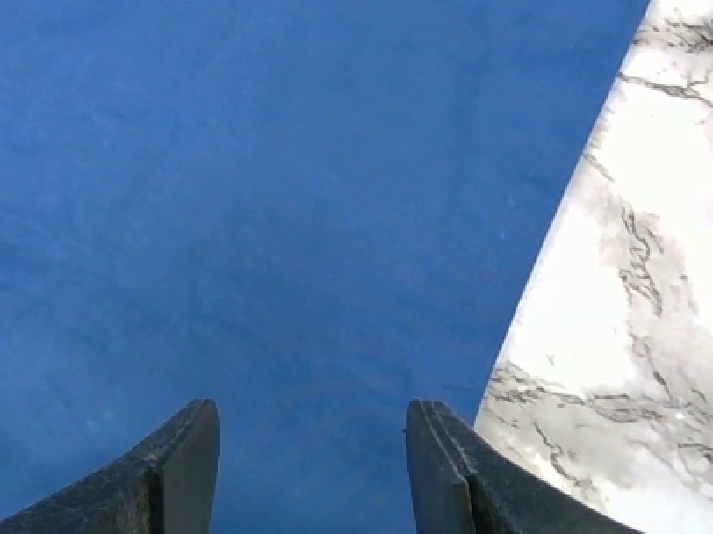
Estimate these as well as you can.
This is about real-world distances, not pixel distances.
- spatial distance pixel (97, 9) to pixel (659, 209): 22.2 cm
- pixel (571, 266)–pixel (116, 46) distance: 18.8 cm
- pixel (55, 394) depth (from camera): 25.7 cm
